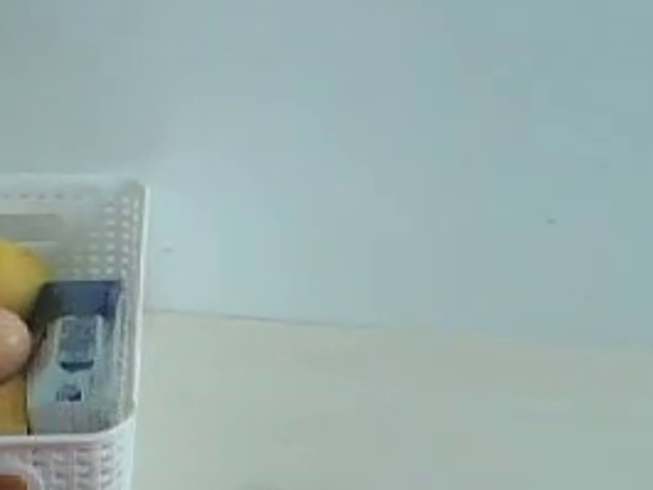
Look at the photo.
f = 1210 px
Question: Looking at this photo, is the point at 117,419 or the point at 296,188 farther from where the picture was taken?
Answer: the point at 296,188

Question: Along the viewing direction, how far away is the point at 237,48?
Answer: 615 millimetres

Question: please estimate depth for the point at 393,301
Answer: 698 millimetres

